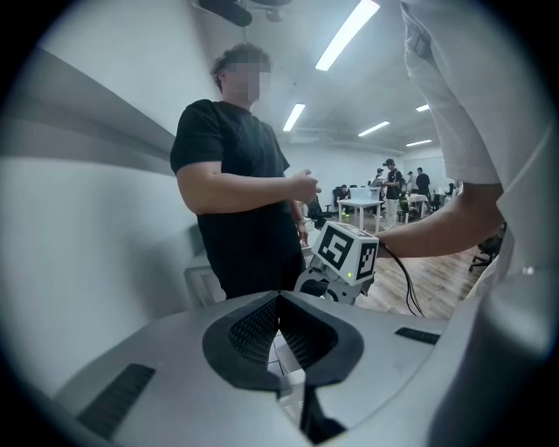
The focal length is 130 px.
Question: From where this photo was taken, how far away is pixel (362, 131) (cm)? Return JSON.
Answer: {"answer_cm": 305.3}

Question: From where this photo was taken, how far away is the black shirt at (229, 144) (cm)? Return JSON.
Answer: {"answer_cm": 36.3}

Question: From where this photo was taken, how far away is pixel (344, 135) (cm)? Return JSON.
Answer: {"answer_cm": 337.8}

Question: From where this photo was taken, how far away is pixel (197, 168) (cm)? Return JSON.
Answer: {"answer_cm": 28.1}

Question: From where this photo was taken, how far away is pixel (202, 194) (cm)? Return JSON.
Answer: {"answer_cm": 28.9}

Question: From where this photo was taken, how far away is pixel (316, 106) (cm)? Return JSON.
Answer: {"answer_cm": 235.2}

